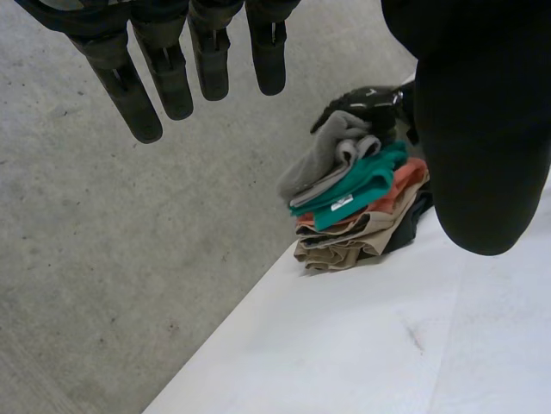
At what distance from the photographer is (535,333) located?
0.956 ft

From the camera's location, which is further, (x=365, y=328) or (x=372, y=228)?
(x=372, y=228)

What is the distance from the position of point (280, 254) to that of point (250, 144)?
336 mm

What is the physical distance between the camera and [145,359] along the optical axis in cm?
65.8

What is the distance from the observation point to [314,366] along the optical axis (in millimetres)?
429

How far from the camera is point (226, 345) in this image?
0.65m

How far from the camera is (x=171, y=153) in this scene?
830 millimetres

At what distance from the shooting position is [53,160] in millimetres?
656

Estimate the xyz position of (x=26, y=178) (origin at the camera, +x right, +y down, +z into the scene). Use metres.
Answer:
(-0.462, -0.057, 0.618)

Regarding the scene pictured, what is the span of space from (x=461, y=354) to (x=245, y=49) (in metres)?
1.08

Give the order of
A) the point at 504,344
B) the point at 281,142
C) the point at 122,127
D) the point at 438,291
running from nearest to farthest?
the point at 504,344 < the point at 438,291 < the point at 122,127 < the point at 281,142

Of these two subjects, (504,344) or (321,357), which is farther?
(321,357)

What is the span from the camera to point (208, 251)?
818 mm

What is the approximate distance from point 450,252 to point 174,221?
22.59 inches

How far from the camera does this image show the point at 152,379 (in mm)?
655

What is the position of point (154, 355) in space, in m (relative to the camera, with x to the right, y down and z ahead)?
(-0.243, 0.291, 0.670)

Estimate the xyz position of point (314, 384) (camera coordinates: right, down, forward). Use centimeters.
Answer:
(4.6, 20.7, 40.0)

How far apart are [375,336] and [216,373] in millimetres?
303

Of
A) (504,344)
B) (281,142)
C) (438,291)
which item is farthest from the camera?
(281,142)

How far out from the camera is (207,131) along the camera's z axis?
36.31 inches

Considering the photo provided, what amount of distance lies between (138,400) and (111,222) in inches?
13.70

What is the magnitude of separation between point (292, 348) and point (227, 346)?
0.648 ft

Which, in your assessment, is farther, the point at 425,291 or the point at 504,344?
the point at 425,291
